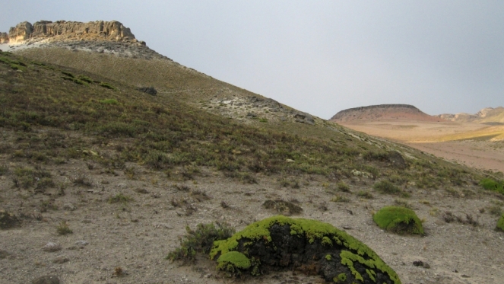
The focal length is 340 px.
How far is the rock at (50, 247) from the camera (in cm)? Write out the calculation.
Opposite edges: (42, 247), (61, 247)
Real size ≈ 38.3 cm
Size in pixels = 61 - 42 = 19 px
Distance = focal length · real size / size in pixels = 340 · 38.3 / 19 = 685.4 cm
